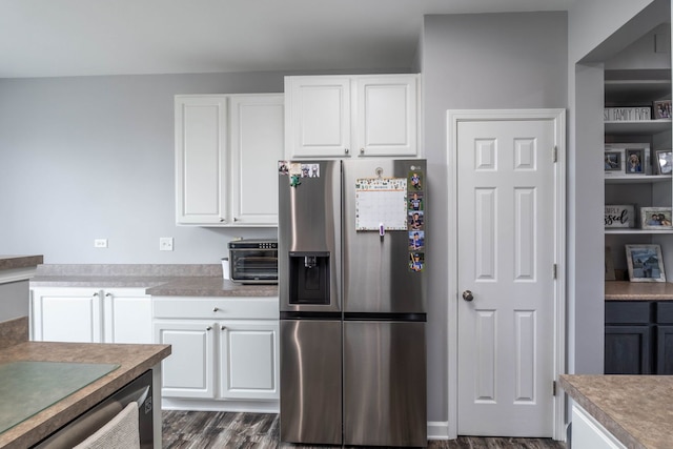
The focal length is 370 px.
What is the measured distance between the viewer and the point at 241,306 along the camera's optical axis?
8.46ft

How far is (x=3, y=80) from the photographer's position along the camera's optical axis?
3.35 m

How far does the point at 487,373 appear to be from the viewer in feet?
7.59

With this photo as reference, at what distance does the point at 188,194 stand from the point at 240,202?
415 mm

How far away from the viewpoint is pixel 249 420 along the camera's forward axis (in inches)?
102

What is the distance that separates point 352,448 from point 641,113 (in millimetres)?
2903

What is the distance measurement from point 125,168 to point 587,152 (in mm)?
3510

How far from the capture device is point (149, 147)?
328cm

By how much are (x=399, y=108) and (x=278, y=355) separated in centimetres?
185

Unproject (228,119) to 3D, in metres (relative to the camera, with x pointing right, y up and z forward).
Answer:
(-0.83, 0.81, 2.89)

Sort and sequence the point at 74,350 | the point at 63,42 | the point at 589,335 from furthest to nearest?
the point at 63,42, the point at 589,335, the point at 74,350

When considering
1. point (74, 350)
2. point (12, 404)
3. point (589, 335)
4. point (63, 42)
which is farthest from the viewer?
point (63, 42)

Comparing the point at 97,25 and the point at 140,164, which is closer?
the point at 97,25

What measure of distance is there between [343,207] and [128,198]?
2.17 metres

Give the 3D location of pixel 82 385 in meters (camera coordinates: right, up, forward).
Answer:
(-0.68, -0.43, 1.00)

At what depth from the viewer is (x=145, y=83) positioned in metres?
3.27

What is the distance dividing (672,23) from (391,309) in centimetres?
172

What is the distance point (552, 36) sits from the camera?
228 centimetres

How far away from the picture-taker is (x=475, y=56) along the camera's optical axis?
7.57 feet

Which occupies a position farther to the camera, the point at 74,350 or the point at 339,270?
the point at 339,270

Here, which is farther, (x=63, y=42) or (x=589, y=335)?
(x=63, y=42)

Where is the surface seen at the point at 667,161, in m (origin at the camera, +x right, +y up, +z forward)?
(2.30, 0.44, 2.61)

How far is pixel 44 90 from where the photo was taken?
3338mm
